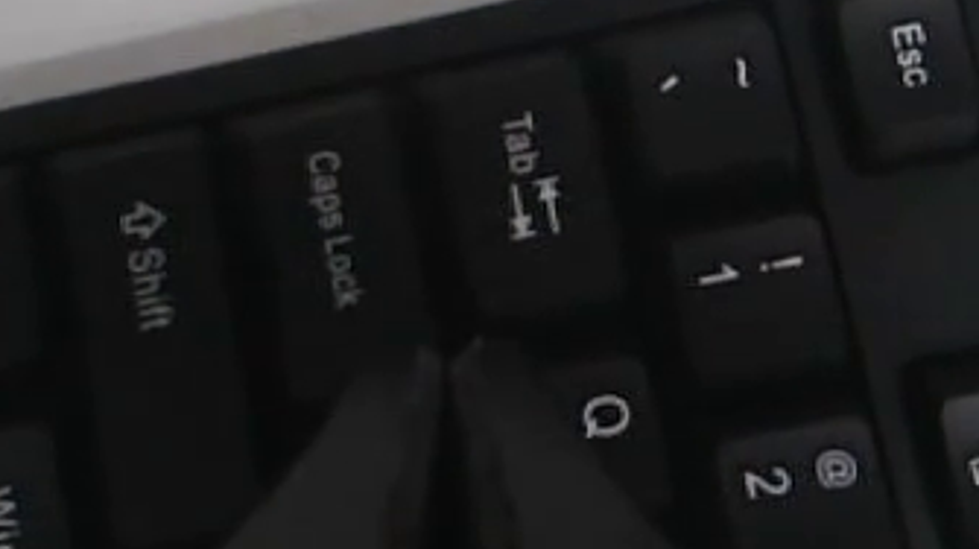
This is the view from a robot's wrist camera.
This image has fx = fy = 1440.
Question: With 1.5 centimetres more along my pointing direction, would I still be short of the keyboard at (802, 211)? True or false?
Answer: True

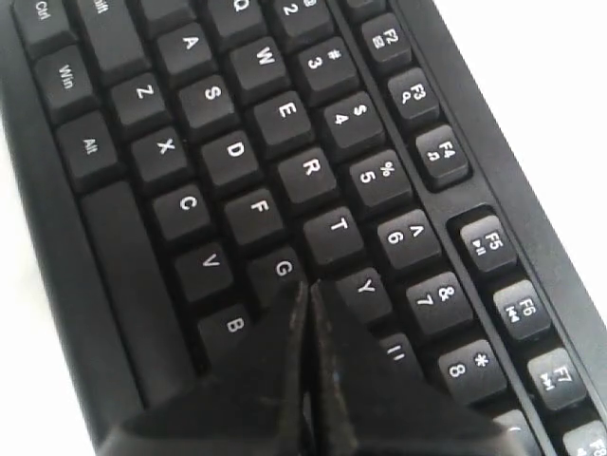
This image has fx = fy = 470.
Question: With 8.9 centimetres more along my pointing direction, would I still be short of the keyboard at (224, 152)? True or false?
Answer: False

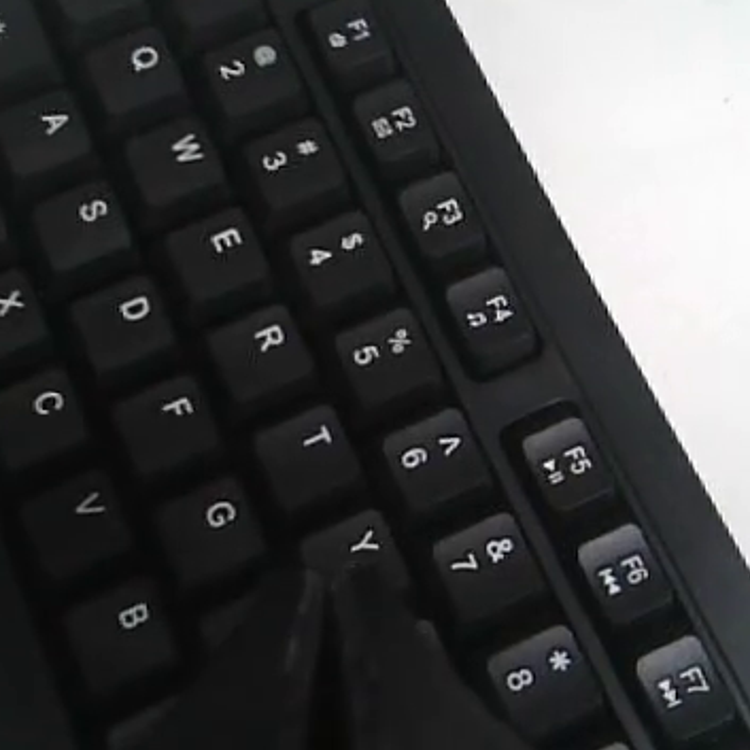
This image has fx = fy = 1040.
Question: With 3 centimetres more along my pointing direction, would I still be short of the keyboard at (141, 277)? True or false?
Answer: True

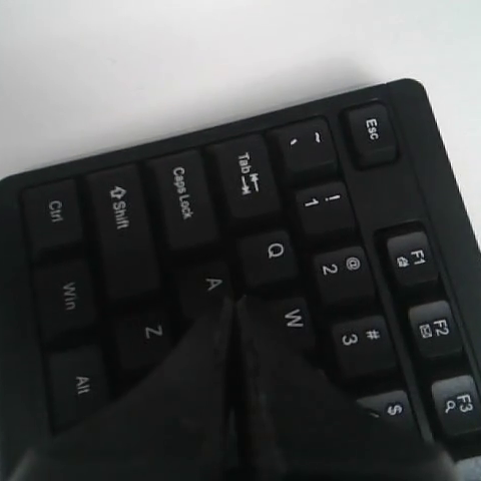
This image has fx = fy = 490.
Question: With 1 centimetre more along my pointing direction, would I still be short of the keyboard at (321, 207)? True or false?
Answer: True

